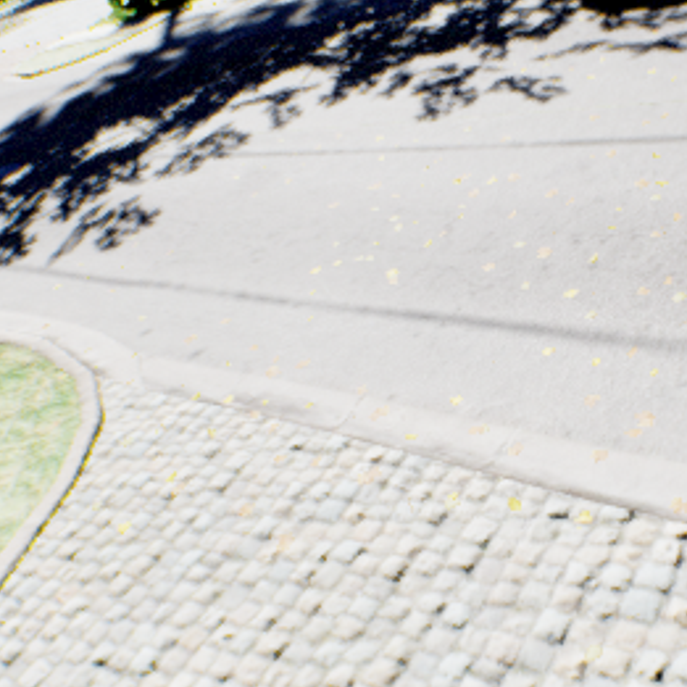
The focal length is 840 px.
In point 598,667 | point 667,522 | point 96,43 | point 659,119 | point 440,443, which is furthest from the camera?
point 96,43

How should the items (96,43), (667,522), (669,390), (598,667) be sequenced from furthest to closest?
(96,43) → (669,390) → (667,522) → (598,667)

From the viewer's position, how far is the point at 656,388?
4.78m

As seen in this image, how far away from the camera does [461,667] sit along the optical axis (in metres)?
3.93

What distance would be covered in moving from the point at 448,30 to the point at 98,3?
83.3 ft

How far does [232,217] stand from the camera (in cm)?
1014

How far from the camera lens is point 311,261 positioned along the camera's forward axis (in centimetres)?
825

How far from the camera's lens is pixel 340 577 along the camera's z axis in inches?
188

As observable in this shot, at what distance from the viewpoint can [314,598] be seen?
4.75 m

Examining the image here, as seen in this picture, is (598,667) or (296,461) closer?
(598,667)

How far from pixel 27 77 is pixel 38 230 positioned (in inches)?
560

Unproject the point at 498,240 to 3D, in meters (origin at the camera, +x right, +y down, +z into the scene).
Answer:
(1.33, -0.87, 7.01)

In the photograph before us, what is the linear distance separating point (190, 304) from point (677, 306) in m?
4.95

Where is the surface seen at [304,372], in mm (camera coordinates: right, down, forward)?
(-252, 219, 6705)

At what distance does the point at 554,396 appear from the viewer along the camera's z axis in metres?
5.15

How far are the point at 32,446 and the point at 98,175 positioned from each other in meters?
7.41

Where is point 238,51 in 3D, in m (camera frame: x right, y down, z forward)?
(-1.94, -5.80, 17.40)

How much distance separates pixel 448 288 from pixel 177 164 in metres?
7.08

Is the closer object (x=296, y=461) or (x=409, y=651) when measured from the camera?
(x=409, y=651)

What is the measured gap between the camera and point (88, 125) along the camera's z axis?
680 inches

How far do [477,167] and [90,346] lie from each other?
4.14 m

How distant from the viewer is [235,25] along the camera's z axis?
19.6 metres

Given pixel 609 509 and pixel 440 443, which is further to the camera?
pixel 440 443
